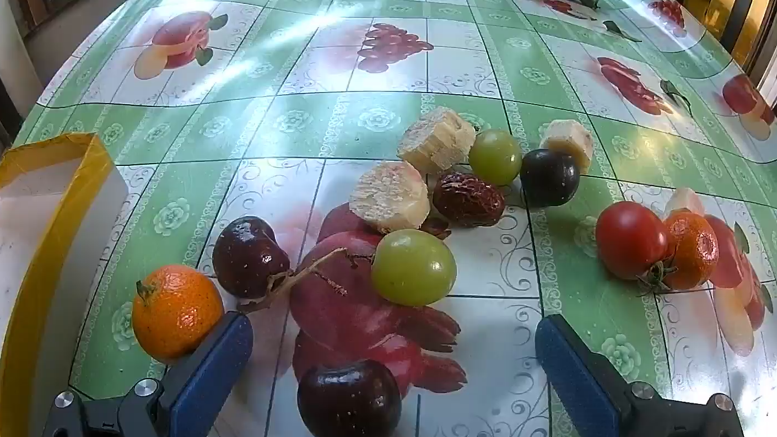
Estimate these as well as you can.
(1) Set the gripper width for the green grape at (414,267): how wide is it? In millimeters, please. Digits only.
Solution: 28
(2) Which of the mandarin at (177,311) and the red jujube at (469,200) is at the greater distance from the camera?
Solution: red jujube
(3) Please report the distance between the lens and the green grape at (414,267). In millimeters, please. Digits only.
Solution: 108
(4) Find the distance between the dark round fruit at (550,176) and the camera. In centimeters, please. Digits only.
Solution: 13.6
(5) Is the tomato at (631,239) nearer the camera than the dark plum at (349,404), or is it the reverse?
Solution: dark plum
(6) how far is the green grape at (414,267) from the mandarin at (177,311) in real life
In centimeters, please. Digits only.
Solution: 7.8
